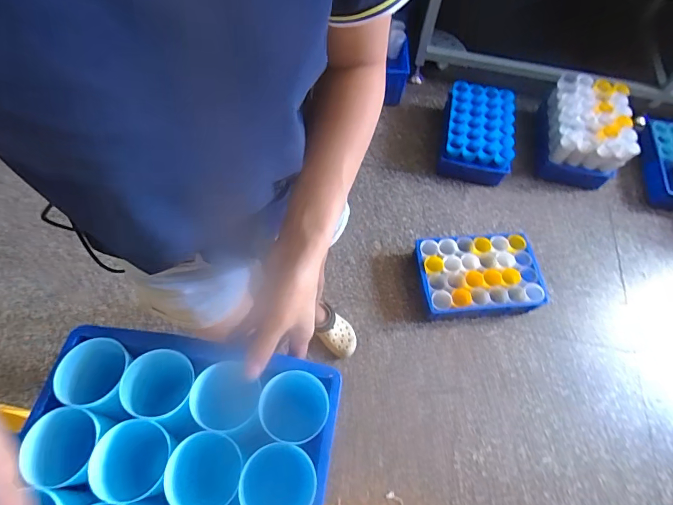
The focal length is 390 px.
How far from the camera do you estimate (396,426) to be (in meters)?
1.14

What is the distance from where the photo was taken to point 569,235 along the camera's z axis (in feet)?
4.63

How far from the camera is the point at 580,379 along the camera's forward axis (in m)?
1.18

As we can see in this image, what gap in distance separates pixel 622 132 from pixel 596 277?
1.669 ft

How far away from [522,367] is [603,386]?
232 millimetres

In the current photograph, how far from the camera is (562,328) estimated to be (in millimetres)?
1259

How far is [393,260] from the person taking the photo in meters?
1.38

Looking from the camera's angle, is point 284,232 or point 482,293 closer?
point 284,232

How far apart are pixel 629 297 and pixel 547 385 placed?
0.42 m

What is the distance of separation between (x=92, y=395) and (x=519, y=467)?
111.7 centimetres

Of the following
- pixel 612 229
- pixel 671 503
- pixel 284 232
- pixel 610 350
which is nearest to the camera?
pixel 284 232

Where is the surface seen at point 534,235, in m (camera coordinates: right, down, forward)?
(0.740, -0.064, 1.449)

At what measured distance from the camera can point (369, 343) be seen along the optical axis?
1.25 metres

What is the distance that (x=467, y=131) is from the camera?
143.4 centimetres

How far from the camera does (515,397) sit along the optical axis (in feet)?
3.83

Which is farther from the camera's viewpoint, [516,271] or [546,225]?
[546,225]

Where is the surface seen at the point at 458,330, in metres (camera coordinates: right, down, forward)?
(0.397, 0.254, 1.266)

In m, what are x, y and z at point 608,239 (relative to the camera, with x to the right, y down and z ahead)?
(0.982, -0.046, 1.400)

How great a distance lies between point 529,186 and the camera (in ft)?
4.93

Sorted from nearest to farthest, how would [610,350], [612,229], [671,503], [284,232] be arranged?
[284,232]
[671,503]
[610,350]
[612,229]

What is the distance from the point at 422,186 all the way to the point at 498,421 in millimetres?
857

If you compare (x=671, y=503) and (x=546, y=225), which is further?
(x=546, y=225)
